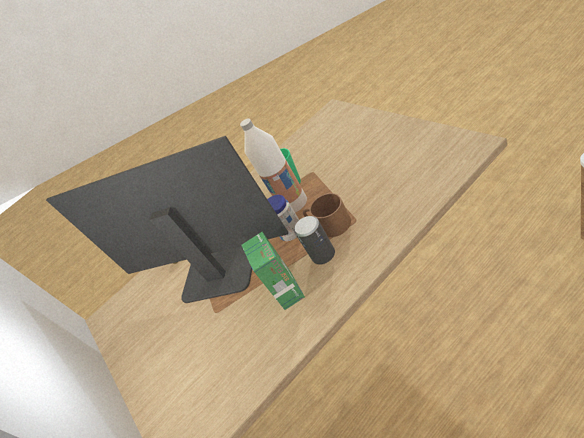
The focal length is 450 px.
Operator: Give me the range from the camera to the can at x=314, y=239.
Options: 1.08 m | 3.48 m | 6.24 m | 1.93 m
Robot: 1.08 m
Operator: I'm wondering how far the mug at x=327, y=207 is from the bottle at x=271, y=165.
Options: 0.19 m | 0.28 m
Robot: 0.19 m
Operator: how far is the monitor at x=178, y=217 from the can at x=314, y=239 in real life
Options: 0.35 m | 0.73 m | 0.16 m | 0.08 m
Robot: 0.35 m
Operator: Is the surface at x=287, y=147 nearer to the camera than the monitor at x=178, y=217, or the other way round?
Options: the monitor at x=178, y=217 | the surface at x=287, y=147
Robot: the monitor at x=178, y=217
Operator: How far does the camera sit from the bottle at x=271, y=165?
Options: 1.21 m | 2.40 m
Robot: 1.21 m
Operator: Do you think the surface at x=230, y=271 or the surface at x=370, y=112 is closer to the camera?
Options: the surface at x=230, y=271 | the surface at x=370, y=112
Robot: the surface at x=230, y=271
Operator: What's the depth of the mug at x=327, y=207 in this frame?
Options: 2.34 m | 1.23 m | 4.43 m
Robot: 1.23 m
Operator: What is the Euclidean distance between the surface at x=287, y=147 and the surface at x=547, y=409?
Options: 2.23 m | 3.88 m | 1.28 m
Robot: 1.28 m
